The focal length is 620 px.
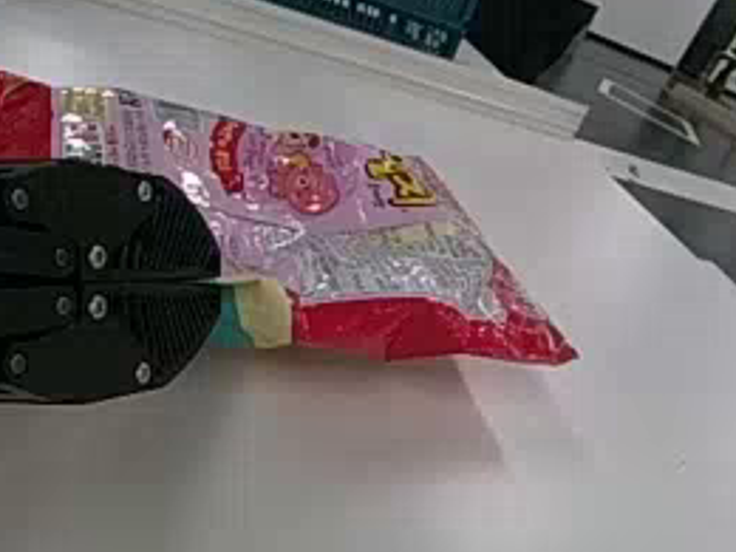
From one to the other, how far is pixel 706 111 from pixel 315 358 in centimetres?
806.4

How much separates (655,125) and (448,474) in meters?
5.898

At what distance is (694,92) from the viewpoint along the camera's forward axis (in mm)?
7703

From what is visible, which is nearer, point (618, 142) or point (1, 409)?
point (1, 409)

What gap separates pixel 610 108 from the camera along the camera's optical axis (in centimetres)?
523.9

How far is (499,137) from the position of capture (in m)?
0.643

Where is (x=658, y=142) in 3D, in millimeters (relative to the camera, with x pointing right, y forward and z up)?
(2346, 4802, 1078)

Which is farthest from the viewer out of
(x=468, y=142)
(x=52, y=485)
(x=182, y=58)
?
(x=468, y=142)

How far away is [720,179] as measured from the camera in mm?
4561

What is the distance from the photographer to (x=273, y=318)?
0.746 ft

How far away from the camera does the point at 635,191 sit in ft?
11.282

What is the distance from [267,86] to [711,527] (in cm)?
44.0

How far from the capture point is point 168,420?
21.7 cm

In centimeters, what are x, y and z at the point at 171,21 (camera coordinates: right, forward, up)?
(-17.8, 57.1, 23.2)

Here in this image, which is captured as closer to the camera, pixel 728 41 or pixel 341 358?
pixel 341 358

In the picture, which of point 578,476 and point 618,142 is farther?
point 618,142

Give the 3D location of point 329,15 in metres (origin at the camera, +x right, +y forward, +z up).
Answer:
(-0.039, 0.648, 0.273)

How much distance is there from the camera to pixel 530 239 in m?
0.448

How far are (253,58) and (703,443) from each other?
47.3 centimetres

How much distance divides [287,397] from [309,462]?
0.031 meters

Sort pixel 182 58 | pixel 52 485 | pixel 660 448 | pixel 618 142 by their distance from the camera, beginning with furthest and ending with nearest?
pixel 618 142, pixel 182 58, pixel 660 448, pixel 52 485

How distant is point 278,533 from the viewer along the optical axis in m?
0.196

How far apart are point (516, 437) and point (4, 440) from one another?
7.53 inches
